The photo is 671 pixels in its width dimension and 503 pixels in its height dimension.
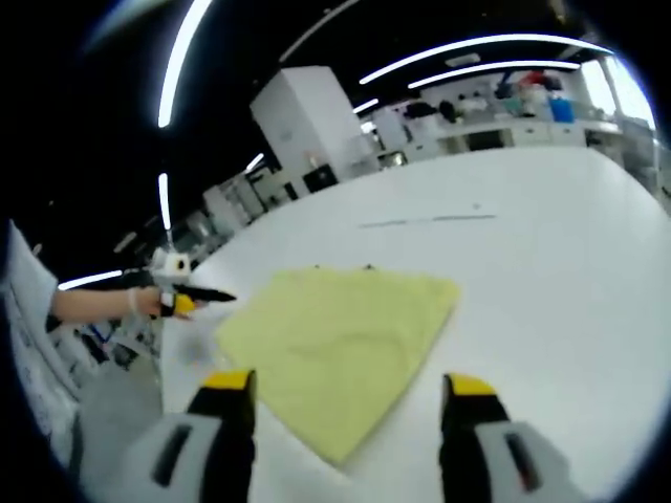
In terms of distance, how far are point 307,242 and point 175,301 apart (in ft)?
1.183

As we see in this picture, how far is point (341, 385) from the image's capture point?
17.9cm

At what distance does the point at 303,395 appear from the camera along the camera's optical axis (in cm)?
18.6

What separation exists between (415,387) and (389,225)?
333mm

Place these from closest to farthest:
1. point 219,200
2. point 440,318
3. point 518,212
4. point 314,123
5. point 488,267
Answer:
point 440,318, point 488,267, point 518,212, point 314,123, point 219,200

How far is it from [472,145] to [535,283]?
3149mm

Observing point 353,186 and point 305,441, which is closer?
point 305,441

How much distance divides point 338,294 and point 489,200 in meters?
0.325

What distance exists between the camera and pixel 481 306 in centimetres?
18.0

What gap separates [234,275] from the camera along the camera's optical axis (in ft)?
2.194

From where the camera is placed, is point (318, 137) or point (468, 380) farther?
point (318, 137)

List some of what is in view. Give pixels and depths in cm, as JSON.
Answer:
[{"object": "pale strip", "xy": [424, 221], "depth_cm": 37.8}]

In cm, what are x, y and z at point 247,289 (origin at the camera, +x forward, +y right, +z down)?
(49.0, -23.3, 4.3)

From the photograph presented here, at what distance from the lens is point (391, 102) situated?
4.591 meters

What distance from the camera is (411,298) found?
0.754 ft

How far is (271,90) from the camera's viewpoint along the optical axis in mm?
2209

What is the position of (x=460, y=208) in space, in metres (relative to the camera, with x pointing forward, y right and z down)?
(0.356, 0.213, -0.119)

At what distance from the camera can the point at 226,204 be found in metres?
5.158
